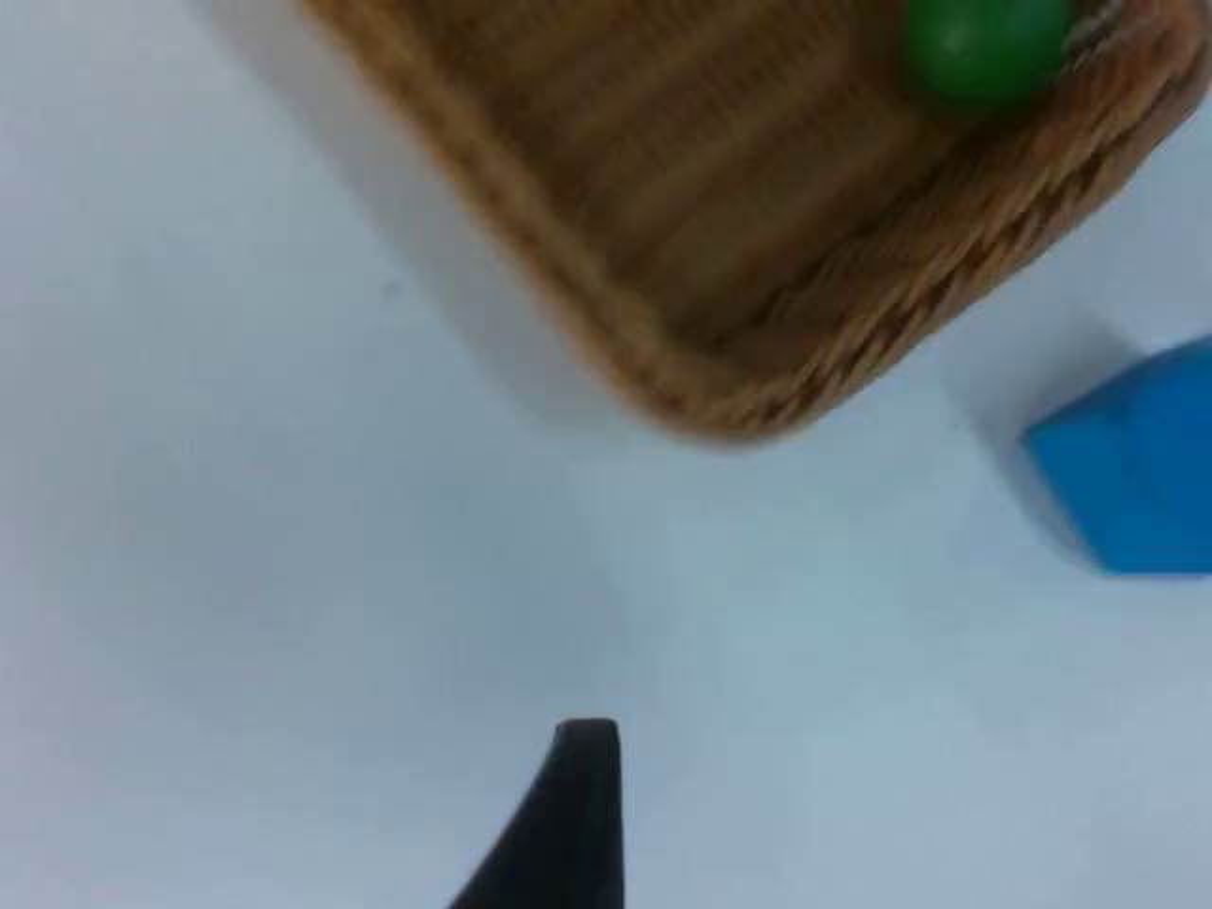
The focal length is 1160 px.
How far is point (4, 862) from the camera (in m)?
0.308
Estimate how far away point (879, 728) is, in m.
0.325
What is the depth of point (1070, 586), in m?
0.332
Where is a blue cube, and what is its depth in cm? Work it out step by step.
Location: (1137, 483)
Endpoints: (1116, 375), (1116, 572)
Size in pixels = 572 − 375 = 197 px
True size ≈ 5.5 cm
Depth = focal length × true size / size in pixels = 1160 × 5.5 / 197 = 32.4 cm
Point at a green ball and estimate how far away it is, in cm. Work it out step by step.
Location: (980, 40)
Endpoints: (906, 55), (1069, 55)
Size in pixels = 1069 − 906 = 163 px
True size ≈ 4.3 cm
Depth = focal length × true size / size in pixels = 1160 × 4.3 / 163 = 30.6 cm
